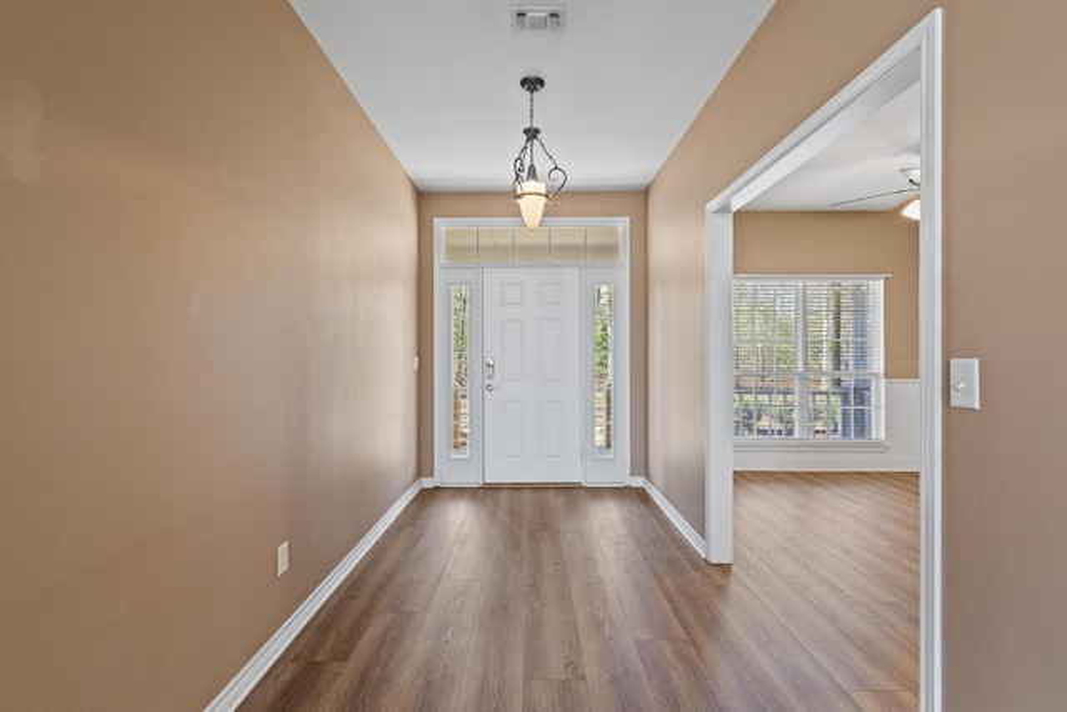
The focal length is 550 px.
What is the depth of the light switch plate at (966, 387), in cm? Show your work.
Endpoints: (964, 358), (965, 409)
Physical size ≈ 12.5 cm
Apparent size = sqrt((965 - 964)^2 + (409 - 358)^2) = 51 px
Distance from the camera = focal length * physical size / apparent size = 550 * 12.5 / 51 = 134.8 cm
